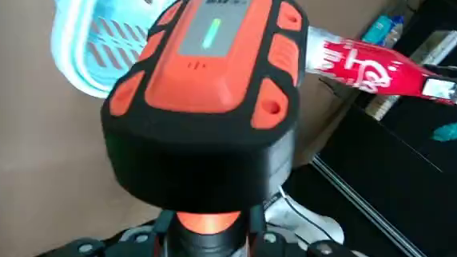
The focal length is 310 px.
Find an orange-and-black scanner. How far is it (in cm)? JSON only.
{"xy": [200, 118], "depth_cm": 9.5}
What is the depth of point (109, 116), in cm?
9.7
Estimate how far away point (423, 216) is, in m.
1.178
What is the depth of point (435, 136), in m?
1.018
